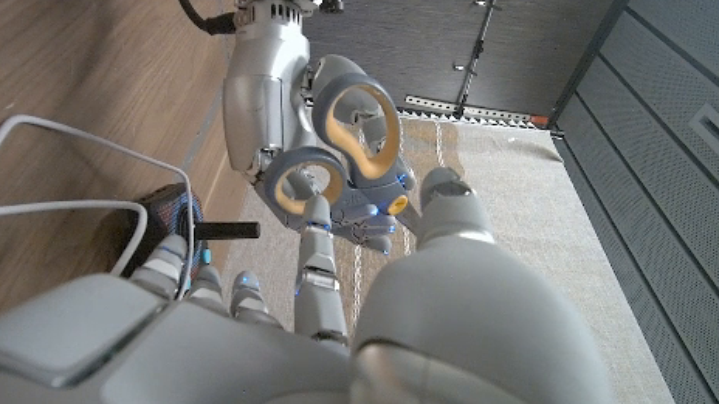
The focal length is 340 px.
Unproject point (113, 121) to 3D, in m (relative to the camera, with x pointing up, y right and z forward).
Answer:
(0.068, -0.227, 0.305)

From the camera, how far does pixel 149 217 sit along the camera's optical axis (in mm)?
299

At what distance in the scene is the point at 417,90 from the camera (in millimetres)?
2192

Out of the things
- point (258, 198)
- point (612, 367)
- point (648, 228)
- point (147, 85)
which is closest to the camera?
point (147, 85)

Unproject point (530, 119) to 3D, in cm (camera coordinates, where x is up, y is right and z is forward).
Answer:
(46.3, 106.5, 235.8)

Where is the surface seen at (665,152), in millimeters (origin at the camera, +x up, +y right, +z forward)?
(176, 1255, 1585)

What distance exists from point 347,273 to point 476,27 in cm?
174.6

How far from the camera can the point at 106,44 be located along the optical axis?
0.956 ft

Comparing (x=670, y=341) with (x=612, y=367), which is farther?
(x=670, y=341)

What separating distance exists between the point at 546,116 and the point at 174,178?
2.42m

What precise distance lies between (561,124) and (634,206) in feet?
2.61

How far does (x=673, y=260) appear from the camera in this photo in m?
1.44

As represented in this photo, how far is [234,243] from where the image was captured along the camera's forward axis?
71.5cm

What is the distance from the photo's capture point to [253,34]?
0.890 feet

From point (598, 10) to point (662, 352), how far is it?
154.6cm

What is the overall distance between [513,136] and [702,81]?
969mm

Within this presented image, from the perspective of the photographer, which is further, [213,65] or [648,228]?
[648,228]

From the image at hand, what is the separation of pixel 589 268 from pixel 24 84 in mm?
932

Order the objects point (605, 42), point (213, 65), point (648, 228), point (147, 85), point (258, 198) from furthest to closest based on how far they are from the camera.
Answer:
1. point (605, 42)
2. point (648, 228)
3. point (258, 198)
4. point (213, 65)
5. point (147, 85)

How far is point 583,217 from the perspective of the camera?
886 millimetres

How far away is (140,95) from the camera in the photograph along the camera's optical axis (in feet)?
1.14

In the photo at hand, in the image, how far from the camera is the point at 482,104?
7.457 feet

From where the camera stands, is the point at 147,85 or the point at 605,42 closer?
the point at 147,85
